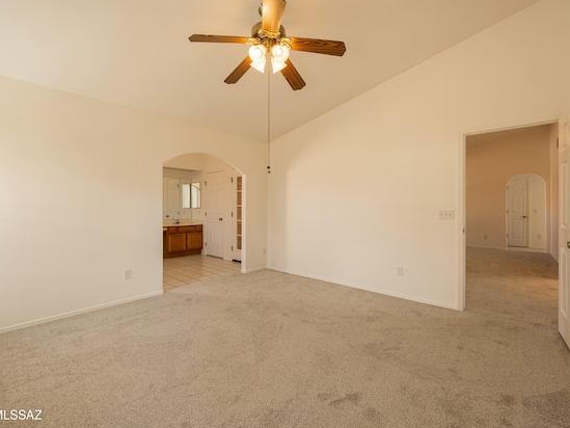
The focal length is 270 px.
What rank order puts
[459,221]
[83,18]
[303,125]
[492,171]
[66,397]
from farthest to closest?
[492,171]
[303,125]
[459,221]
[83,18]
[66,397]

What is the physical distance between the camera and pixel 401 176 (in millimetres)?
3768

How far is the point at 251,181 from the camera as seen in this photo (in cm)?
527

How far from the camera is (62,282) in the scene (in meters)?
3.03

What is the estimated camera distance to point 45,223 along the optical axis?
2909mm

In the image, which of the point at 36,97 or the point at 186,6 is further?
the point at 36,97

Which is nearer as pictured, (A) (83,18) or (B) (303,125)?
(A) (83,18)

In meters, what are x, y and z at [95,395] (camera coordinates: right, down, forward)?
(-1.25, 1.19, 1.77)

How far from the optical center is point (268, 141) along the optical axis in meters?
5.44

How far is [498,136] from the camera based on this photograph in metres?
7.57

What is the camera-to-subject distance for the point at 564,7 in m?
2.67

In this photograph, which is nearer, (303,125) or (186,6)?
(186,6)

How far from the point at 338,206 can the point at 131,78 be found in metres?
3.26

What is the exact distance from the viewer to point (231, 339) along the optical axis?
2556 millimetres

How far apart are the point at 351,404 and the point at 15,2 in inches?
143

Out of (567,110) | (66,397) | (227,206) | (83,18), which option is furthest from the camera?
(227,206)

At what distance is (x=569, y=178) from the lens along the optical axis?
2387 mm

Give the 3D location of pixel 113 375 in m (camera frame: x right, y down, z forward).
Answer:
(-1.26, 1.19, 1.99)

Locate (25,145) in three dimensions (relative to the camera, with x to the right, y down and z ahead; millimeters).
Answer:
(-2677, -702, 2781)

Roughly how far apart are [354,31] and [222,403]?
3459 millimetres

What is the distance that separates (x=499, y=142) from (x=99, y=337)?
9973 mm

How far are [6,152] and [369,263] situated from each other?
14.7 ft

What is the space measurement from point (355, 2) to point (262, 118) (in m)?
2.25
